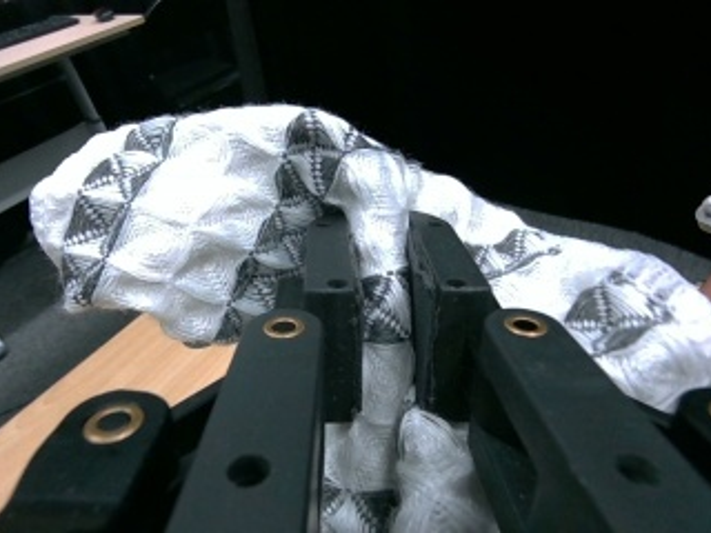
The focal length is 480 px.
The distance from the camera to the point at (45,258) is 1.8 m.
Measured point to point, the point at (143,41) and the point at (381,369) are 2.1 m apart.
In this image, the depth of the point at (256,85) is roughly 1.4 m.
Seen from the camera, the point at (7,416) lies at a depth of 1.3 m.
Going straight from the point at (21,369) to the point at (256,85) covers 1.1 m.
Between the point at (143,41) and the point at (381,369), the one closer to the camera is the point at (381,369).
